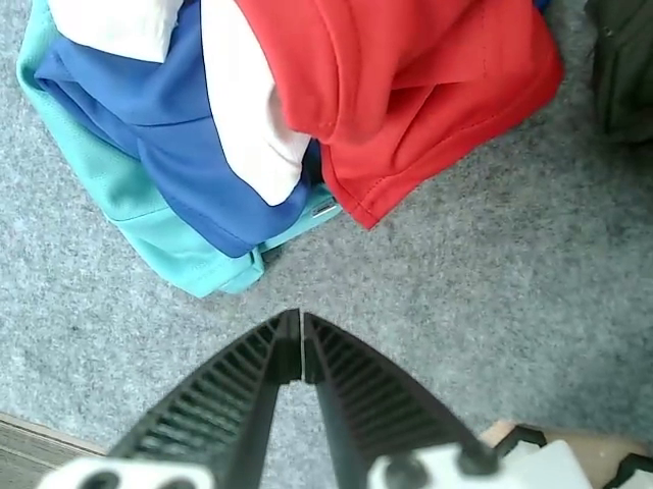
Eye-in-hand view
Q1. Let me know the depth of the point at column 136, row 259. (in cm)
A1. 29.4 centimetres

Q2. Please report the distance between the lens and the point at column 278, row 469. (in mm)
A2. 284 millimetres

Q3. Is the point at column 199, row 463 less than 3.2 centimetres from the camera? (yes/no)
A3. no

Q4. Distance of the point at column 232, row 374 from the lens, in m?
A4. 0.103 metres

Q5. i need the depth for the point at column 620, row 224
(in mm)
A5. 224 millimetres

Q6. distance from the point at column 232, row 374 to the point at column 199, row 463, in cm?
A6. 2.6 centimetres

